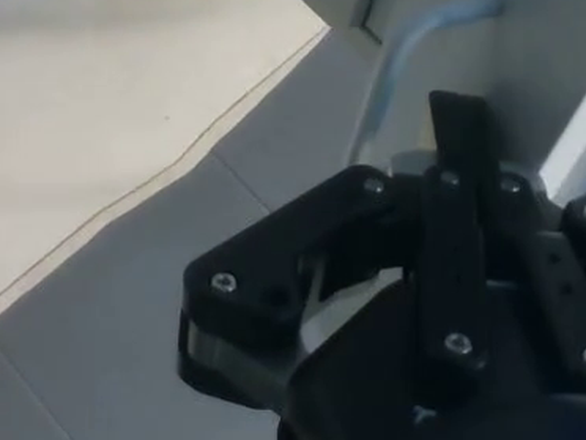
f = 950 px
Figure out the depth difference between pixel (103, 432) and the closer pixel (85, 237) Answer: 0.56 metres.
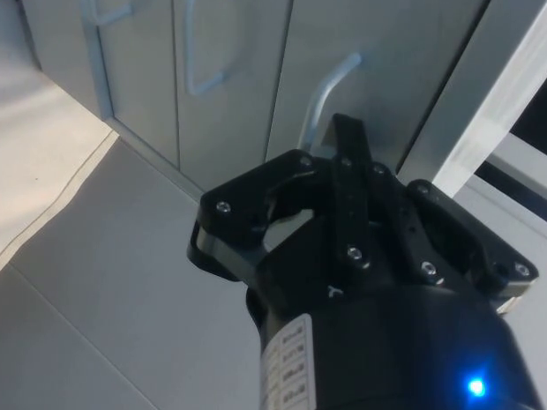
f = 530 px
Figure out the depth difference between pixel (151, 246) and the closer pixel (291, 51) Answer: 0.96 metres.
